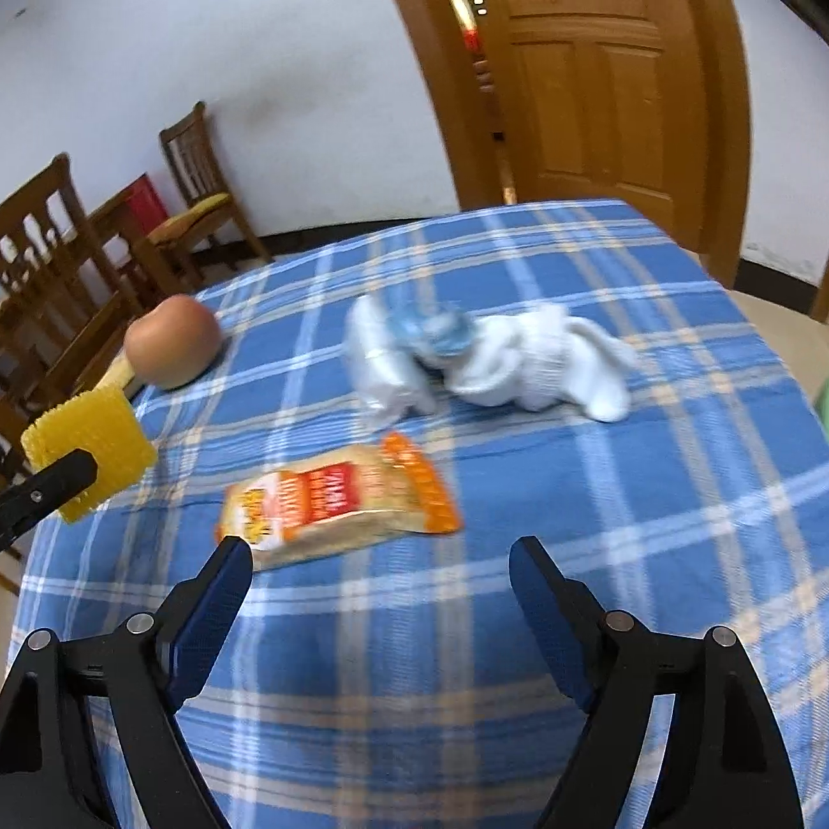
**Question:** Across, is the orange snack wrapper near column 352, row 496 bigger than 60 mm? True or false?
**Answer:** False.

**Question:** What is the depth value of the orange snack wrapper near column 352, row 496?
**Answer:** 149 mm.

